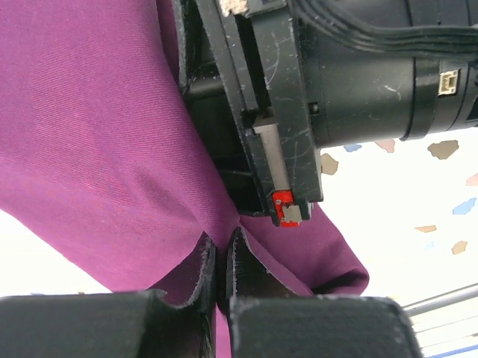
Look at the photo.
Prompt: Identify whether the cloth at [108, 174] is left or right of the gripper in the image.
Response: left

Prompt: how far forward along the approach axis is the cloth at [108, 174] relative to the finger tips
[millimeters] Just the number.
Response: 20

